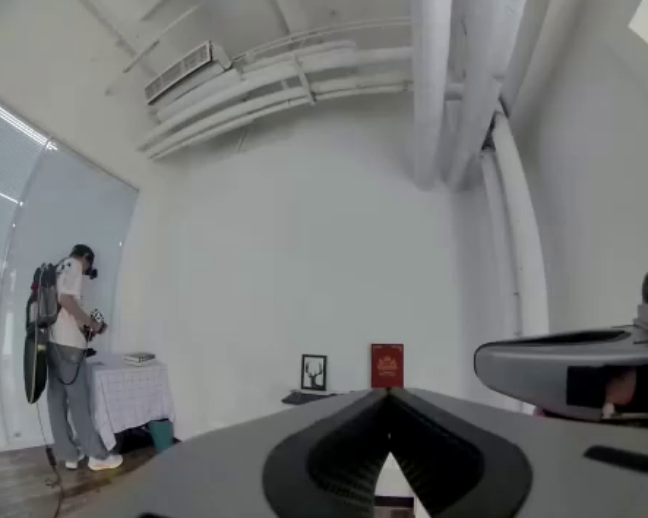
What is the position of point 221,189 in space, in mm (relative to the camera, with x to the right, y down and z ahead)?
(-914, -607, 1932)

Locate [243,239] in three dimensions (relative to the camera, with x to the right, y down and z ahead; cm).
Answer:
(-59.4, -14.7, 165.8)

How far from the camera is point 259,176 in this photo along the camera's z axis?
1.80 metres

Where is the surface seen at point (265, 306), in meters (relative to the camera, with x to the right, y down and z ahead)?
(-0.382, 0.300, 1.430)

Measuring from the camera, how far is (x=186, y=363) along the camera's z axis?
158.2 cm

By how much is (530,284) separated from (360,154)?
1.36 metres

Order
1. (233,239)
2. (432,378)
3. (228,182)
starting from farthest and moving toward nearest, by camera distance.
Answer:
(228,182), (233,239), (432,378)

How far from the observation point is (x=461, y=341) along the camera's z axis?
3.104 feet

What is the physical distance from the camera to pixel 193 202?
6.701 feet

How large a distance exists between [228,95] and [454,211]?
72.49 inches

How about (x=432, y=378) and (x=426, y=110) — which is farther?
(x=432, y=378)

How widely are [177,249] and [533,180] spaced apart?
2.61 meters

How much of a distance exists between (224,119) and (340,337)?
6.346ft

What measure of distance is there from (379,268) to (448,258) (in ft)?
1.31

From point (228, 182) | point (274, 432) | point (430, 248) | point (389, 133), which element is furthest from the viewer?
point (228, 182)

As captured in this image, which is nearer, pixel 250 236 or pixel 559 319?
pixel 559 319

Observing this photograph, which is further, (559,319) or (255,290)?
(255,290)

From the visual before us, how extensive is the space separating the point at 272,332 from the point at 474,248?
1317mm

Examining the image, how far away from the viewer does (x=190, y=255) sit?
1.85 metres

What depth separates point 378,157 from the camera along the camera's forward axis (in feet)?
4.75

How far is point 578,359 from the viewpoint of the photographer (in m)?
0.05

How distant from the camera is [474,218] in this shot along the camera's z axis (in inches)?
42.96

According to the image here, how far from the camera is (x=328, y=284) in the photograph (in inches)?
51.52
